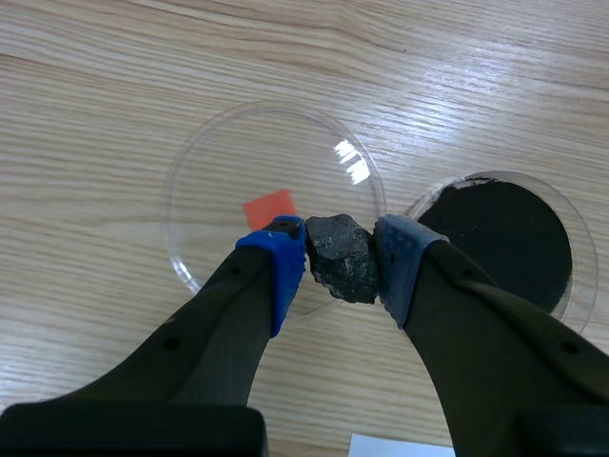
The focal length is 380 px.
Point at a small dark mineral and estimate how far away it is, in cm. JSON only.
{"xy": [339, 247], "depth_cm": 13.9}
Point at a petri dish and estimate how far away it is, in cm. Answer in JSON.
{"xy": [259, 149], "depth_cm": 16.8}
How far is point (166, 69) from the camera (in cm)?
16.6
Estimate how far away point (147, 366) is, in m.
0.07
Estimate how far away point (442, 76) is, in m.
0.17
